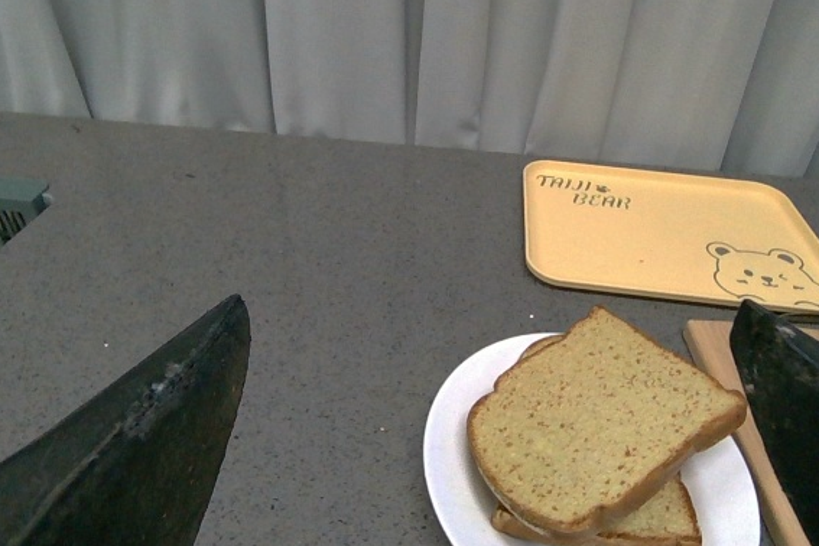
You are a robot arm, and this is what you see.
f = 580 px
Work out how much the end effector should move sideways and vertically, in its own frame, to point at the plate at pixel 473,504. Right by 13 mm; down by 248 mm.
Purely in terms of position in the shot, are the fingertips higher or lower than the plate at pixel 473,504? Higher.
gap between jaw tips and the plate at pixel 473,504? About 278 mm.
